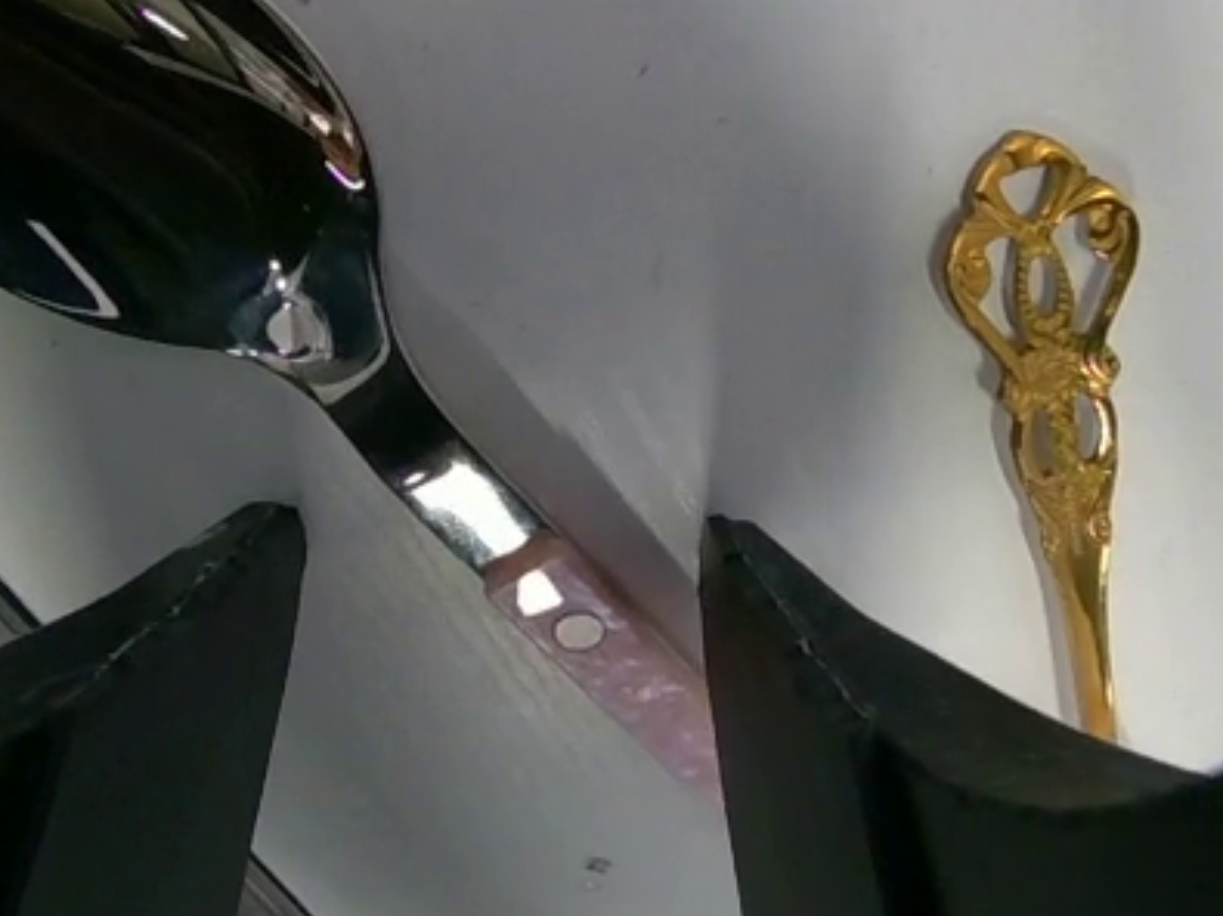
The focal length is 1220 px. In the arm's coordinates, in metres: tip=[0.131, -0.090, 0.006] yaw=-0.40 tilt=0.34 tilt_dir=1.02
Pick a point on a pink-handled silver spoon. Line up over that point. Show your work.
Pink-handled silver spoon: at (47, 78)
Going straight down, the gripper lands at: (492, 534)
Offset right in the picture: about -0.038 m
Offset up in the picture: about 0.060 m
Picture right, in the arm's axes = (cos(yaw), sin(yaw)) = (cos(-0.40), sin(-0.40)) = (0.921, -0.389)
Picture up, in the arm's axes = (-sin(yaw), cos(yaw)) = (0.389, 0.921)
Move = offset right * picture right + offset up * picture up = -0.038 * (0.921, -0.389) + 0.060 * (0.389, 0.921) = (-0.012, 0.070) m
New position = tip + move = (0.131, -0.090) + (-0.012, 0.070) = (0.119, -0.020) m
Distance to move = sqrt((-0.012)^2 + 0.070^2) = 0.071 m
Lined up before the move (within 0.02 m)? 0.071 >= 0.02, so no
